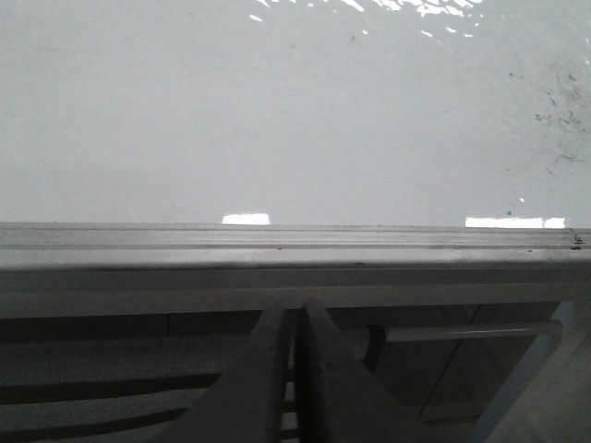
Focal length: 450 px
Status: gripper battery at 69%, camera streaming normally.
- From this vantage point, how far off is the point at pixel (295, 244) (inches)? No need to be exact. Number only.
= 8
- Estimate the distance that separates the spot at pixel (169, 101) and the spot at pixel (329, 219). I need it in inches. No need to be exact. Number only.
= 4
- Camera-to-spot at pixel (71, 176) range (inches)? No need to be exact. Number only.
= 8
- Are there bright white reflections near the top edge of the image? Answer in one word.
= Yes
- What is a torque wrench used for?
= Tightening bolts to a set torque
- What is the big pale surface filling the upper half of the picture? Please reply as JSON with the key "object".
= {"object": "white tabletop"}
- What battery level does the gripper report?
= The gripper battery is at 69%.
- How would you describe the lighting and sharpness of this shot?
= Dim, with bright reflections; slightly soft
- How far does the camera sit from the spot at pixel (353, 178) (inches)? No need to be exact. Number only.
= 9
